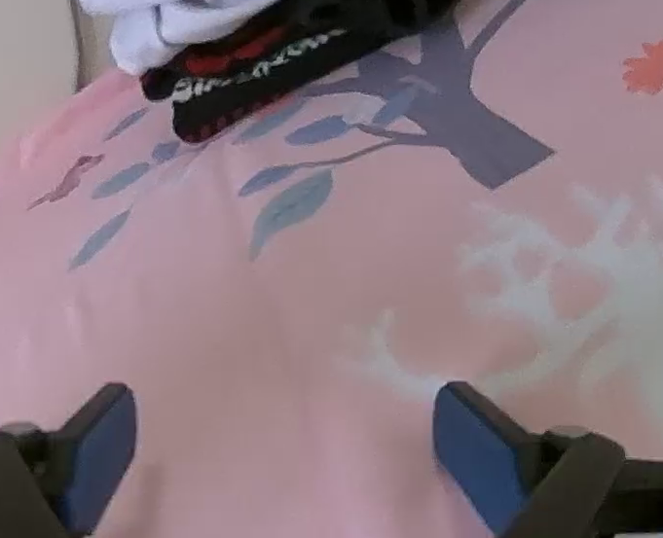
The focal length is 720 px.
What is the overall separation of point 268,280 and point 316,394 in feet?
0.19

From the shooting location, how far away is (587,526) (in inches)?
2.92

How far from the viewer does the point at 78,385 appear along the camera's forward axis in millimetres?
252

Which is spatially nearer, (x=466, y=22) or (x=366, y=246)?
(x=366, y=246)

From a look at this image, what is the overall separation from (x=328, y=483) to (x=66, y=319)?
0.575ft

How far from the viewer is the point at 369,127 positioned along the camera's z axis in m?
0.28

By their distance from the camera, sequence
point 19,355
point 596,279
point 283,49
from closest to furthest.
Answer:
1. point 596,279
2. point 19,355
3. point 283,49

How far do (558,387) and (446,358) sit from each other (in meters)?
0.03

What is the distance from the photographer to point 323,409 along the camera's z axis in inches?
7.33

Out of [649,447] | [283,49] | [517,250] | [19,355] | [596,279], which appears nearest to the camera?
[649,447]

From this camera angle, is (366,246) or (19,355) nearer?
(366,246)

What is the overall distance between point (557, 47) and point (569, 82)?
0.091 feet

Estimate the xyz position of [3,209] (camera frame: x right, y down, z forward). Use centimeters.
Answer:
(-25.2, -4.4, 51.7)

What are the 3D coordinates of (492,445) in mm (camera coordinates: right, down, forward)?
(27, 29, 115)

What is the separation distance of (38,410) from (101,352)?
0.03m

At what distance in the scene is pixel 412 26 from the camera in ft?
1.01

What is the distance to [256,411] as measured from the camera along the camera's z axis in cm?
19.8

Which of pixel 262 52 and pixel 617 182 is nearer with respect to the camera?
pixel 617 182

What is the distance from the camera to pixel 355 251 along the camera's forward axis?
0.23 metres

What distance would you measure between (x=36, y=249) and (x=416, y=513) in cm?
31.2

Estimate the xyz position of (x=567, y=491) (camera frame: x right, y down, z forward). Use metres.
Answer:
(0.029, 0.027, 0.082)

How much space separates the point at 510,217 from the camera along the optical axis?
20.1cm

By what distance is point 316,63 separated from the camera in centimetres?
34.5
